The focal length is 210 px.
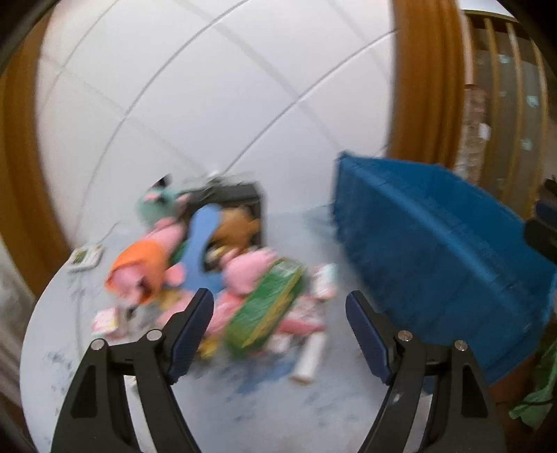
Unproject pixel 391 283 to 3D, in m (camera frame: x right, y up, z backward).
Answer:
(0.205, -0.087, -0.342)

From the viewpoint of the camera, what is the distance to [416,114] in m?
0.652

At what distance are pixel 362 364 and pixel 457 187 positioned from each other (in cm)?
58.3

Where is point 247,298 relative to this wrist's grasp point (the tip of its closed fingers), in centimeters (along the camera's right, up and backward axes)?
(-4.7, -6.4, -19.0)

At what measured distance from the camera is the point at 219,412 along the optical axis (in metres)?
0.266

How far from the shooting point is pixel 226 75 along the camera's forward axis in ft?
1.742

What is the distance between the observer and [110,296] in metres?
0.447

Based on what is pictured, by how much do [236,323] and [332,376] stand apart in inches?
8.46

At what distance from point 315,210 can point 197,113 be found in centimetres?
59.0

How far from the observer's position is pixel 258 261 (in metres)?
0.361

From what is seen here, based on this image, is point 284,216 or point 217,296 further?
point 284,216

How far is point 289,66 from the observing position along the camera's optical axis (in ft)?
1.866

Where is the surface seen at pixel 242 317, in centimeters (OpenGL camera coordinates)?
(-5.2, -12.2, -29.7)

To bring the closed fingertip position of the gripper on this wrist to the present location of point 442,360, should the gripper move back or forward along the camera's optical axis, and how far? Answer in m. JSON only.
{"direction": "back", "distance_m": 0.075}

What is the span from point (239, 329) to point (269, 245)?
40.6cm

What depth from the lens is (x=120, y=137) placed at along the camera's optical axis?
52.4 centimetres

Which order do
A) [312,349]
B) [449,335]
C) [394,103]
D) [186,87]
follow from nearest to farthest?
[449,335] < [312,349] < [186,87] < [394,103]

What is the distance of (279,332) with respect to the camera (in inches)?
13.93

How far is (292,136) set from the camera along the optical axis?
0.716 m

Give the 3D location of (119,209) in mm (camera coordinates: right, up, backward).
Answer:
(-609, 97, -652)

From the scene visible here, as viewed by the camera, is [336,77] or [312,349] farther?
[336,77]

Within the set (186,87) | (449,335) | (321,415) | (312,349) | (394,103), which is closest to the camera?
(449,335)

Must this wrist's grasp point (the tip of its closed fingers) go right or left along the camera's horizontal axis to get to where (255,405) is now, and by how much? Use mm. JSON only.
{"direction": "left", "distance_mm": 40}

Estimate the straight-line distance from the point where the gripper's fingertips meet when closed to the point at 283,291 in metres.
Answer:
0.192

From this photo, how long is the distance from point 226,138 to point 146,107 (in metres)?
0.309

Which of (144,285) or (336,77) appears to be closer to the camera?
(144,285)

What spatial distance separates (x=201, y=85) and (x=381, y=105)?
722mm
